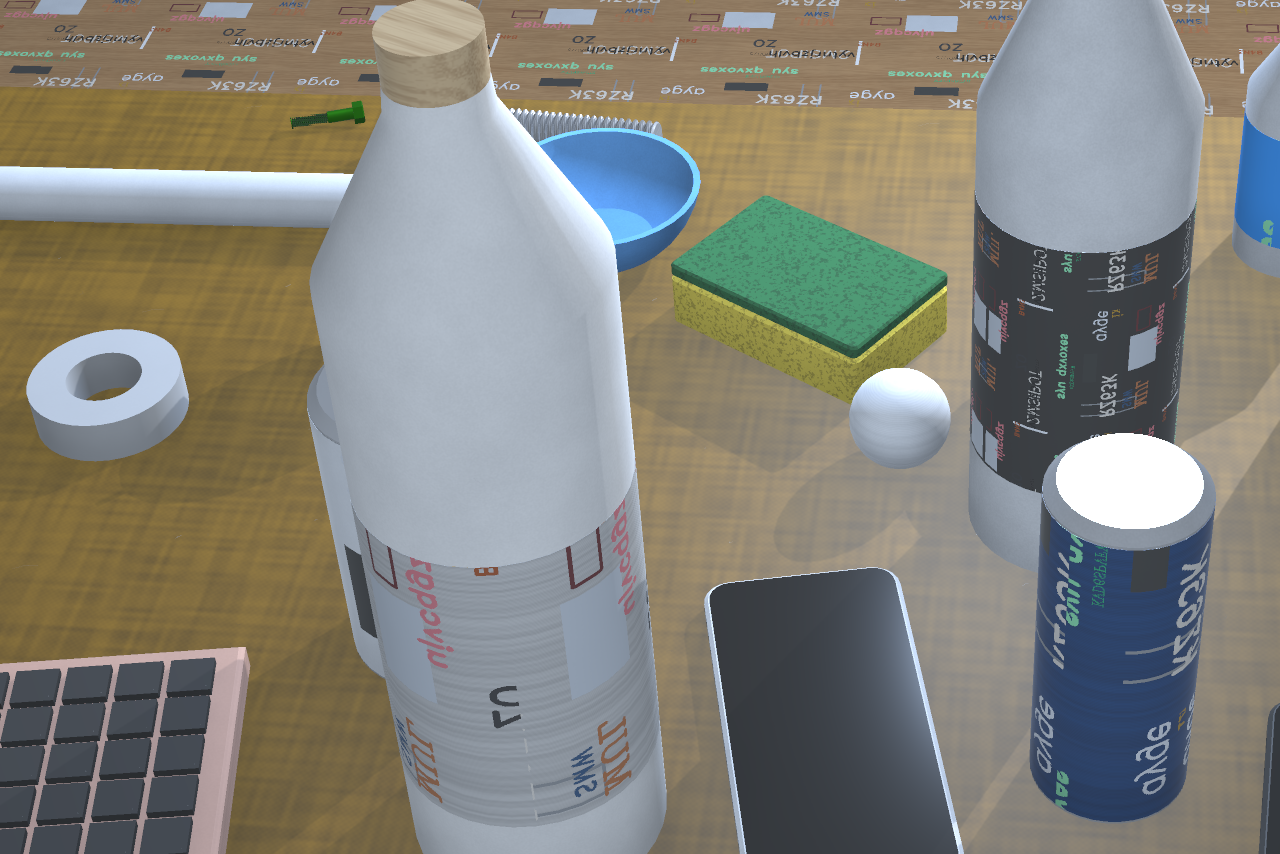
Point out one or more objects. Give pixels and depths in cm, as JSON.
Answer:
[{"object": "can", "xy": [1118, 625], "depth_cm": 76.3}]

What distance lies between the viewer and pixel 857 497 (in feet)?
3.157

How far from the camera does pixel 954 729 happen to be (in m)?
0.865

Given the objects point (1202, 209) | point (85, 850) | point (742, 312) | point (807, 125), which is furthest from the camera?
point (807, 125)

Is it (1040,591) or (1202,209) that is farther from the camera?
(1202,209)

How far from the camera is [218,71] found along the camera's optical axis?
9.352 feet

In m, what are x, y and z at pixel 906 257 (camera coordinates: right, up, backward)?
(0.112, 0.071, -1.028)

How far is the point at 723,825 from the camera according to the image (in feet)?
2.752

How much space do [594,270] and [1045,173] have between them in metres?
0.195

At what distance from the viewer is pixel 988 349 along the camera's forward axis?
34.52 inches

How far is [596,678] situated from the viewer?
2.501ft

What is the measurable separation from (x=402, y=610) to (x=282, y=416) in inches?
11.75

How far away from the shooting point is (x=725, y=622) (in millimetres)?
903

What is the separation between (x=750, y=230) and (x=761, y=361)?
61mm

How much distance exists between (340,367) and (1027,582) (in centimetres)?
33.2

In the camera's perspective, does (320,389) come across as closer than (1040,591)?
No

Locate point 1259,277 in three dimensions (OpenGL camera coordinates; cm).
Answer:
(26.6, 6.4, -105.2)

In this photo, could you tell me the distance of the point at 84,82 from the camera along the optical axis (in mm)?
2853
